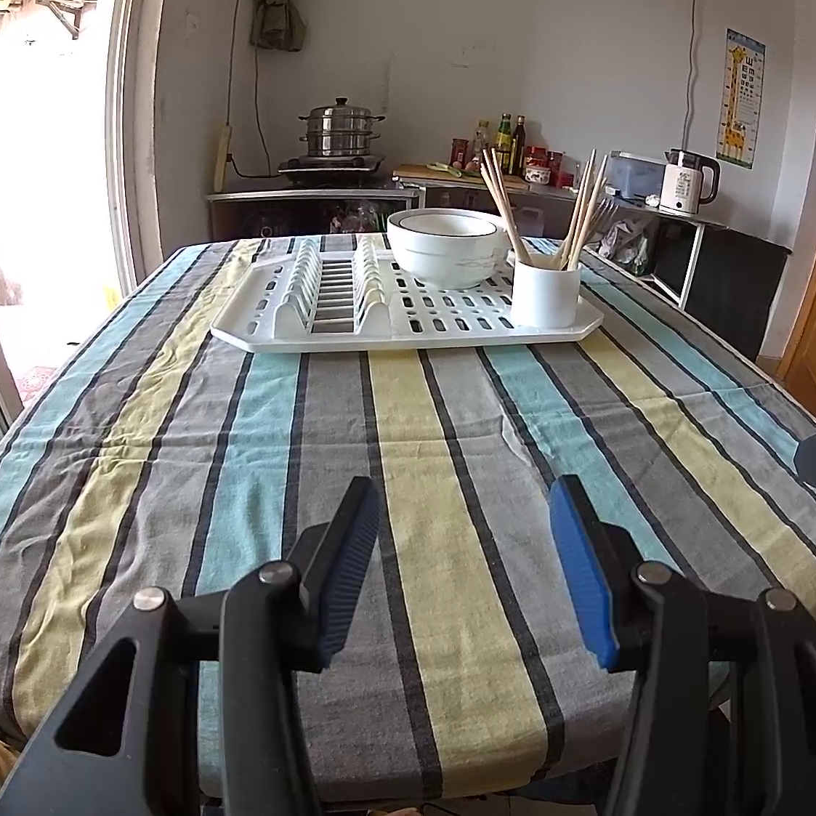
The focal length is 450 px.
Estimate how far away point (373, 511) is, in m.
0.11
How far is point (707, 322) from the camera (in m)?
1.86
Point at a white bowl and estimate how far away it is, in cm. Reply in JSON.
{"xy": [442, 246], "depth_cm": 45.9}
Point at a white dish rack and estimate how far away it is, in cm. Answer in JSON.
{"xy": [309, 299], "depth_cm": 43.8}
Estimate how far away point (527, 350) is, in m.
0.41
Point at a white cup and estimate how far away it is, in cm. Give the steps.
Location: (543, 293)
Edge pixels: (513, 287), (578, 297)
Size in pixels = √((578 − 513)² + (297 − 287)²) = 66 px
True size ≈ 6.4 cm
Distance from the camera = focal length × true size ÷ size in pixels = 450 × 6.4 ÷ 66 = 43.6 cm
